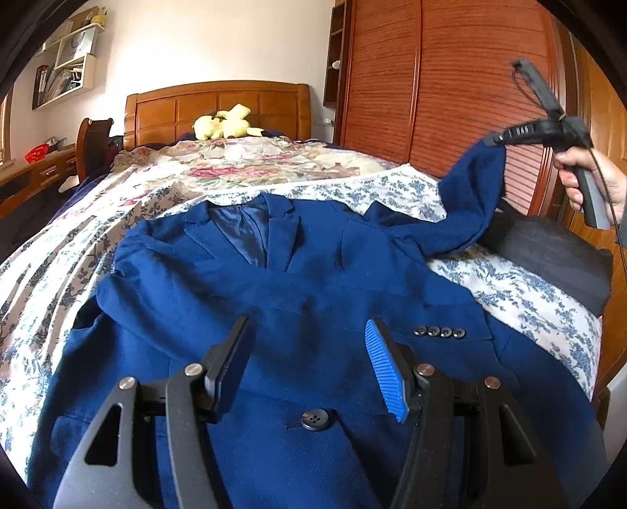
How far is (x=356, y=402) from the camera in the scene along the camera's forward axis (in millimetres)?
151

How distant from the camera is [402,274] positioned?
0.950 ft

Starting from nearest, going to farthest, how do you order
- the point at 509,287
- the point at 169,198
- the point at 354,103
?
1. the point at 509,287
2. the point at 169,198
3. the point at 354,103

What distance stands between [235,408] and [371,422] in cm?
9.6

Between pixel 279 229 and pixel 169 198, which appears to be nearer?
pixel 279 229

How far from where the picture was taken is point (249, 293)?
0.837ft

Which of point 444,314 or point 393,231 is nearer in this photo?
point 444,314

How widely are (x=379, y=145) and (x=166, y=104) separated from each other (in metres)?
1.513

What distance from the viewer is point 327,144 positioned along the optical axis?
147.9 centimetres

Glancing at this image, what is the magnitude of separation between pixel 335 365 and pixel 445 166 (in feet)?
3.318

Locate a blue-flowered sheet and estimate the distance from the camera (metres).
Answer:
[510,282], 0.307 metres

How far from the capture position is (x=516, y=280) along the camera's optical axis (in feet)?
1.012

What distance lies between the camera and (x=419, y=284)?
0.283 meters

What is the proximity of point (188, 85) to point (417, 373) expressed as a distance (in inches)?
78.99

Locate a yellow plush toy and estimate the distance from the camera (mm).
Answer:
[223,123], 1353 mm

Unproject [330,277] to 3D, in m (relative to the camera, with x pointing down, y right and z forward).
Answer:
(0.021, 0.024, 0.300)

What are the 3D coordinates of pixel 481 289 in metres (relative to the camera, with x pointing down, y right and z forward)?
(0.045, 0.259, 0.300)

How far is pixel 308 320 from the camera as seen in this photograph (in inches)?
8.79

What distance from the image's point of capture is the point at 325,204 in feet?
1.574

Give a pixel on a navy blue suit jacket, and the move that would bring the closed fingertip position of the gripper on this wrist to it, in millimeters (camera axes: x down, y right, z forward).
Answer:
[298,298], offset (5, -14, 122)

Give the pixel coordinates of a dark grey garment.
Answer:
(549, 251)

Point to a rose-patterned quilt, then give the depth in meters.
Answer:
(255, 165), 0.969 meters
